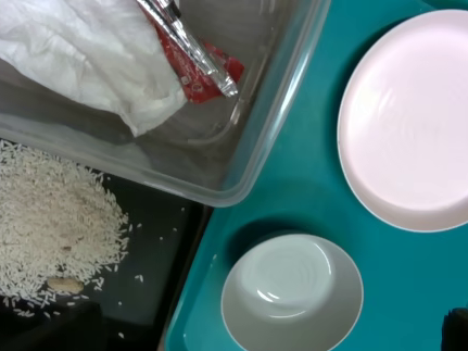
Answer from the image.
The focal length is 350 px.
the white napkin at (80,44) left/right from fingers: Left: 132 mm.
jaw tips to the white napkin at (80,44) forward along the approach axis: 186 mm.
the white napkin at (80,44) vert. offset from the gripper's centerline, wrist cam: Up: 61 mm.
